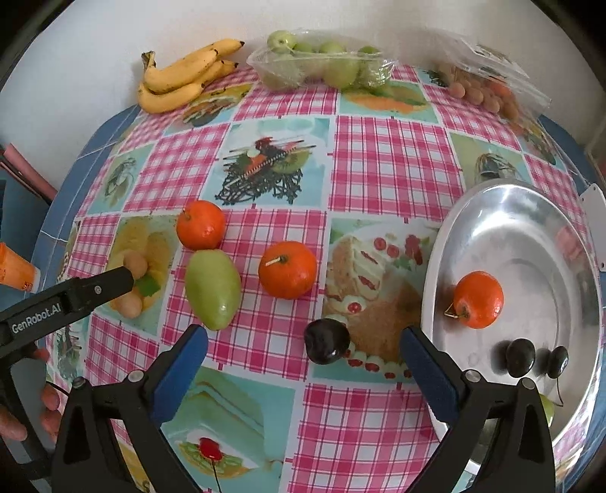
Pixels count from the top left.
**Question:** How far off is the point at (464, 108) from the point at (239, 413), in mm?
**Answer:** 406 mm

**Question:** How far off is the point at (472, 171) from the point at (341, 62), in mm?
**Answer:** 180 mm

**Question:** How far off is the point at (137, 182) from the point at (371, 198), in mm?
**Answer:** 277 mm

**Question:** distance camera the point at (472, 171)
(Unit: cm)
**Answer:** About 16.6 cm.

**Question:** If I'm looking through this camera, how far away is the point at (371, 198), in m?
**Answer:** 0.171 m, roughly.

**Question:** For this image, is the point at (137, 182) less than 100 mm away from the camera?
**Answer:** no

